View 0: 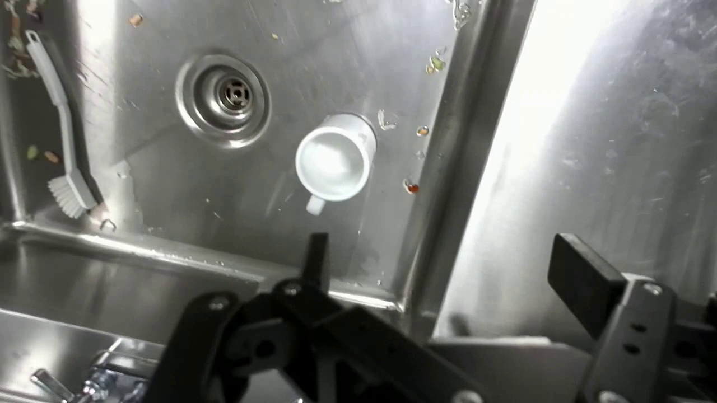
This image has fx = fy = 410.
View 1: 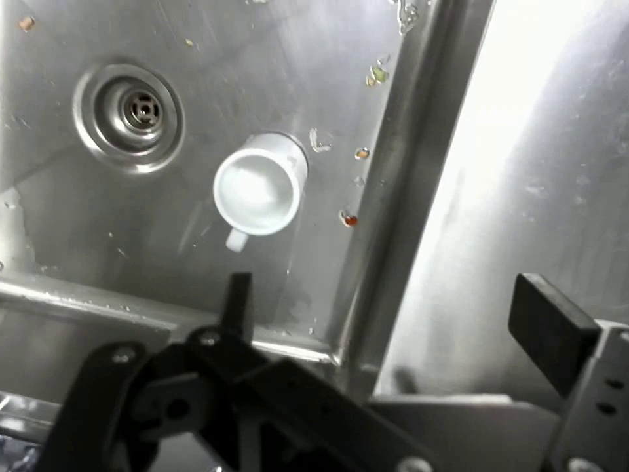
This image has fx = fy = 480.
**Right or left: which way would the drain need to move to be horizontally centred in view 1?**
right

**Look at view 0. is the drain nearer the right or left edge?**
left

